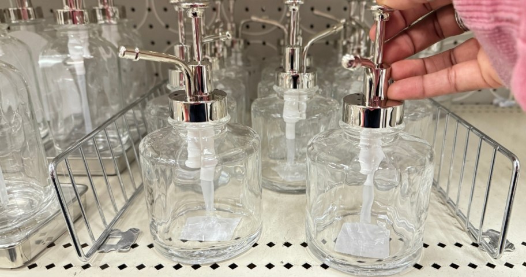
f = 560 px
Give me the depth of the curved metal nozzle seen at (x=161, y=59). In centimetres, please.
36.2
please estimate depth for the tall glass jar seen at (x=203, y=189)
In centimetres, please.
41.3
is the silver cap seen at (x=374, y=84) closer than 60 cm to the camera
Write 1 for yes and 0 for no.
1
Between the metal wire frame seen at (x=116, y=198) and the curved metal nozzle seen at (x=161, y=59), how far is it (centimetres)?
16.0
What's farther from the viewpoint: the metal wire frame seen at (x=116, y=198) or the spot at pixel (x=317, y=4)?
spot at pixel (x=317, y=4)
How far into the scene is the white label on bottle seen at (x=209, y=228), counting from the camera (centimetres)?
41.3
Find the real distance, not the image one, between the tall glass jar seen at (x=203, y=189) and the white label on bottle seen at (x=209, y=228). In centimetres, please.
2.9
